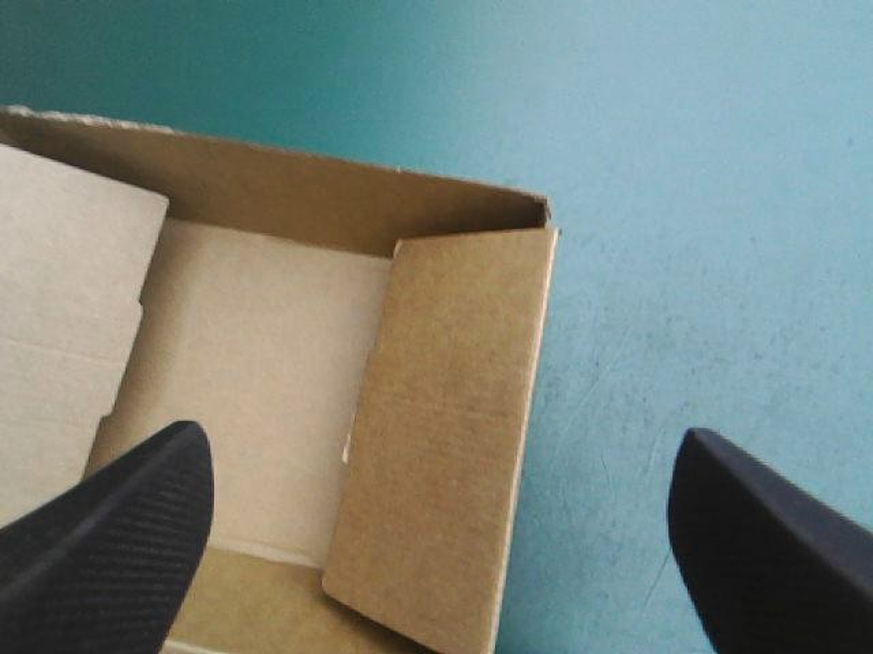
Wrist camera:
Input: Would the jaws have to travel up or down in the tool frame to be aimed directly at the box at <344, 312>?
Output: down
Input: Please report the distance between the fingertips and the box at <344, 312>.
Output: 27.7cm
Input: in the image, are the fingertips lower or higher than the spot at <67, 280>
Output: lower
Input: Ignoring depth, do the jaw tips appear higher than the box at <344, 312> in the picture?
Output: no
